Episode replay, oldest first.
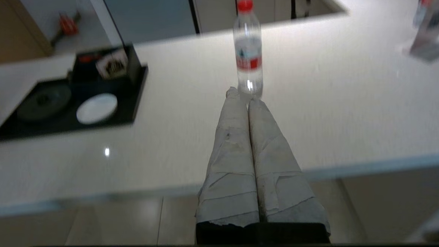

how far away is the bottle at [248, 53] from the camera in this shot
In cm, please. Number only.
53.2
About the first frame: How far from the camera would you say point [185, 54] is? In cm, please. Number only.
77.9
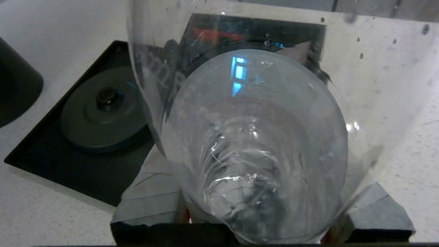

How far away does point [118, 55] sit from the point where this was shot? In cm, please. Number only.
41.3
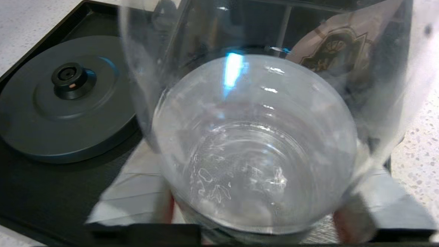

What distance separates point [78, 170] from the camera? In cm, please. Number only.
20.2
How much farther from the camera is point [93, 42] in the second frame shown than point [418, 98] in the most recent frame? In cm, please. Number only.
24.2
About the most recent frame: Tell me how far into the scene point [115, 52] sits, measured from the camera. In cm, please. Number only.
24.0
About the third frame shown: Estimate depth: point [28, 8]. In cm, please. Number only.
33.8
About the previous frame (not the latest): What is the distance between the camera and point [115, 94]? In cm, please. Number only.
32.8
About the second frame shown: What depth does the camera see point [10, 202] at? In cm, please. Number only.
28.8
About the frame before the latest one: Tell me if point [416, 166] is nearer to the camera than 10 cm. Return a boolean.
false
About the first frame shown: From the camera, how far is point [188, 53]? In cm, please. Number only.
78.5
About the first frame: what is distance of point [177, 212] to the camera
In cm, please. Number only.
135.0
